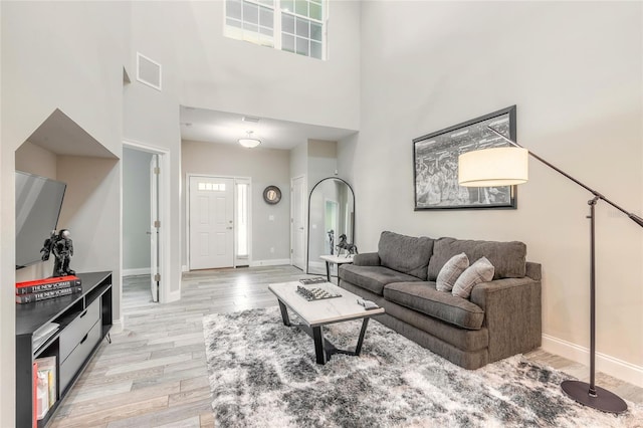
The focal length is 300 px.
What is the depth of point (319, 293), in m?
2.705
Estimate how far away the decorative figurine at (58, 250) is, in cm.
242.6
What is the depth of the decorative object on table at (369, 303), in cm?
243.9
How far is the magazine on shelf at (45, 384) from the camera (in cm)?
167.1
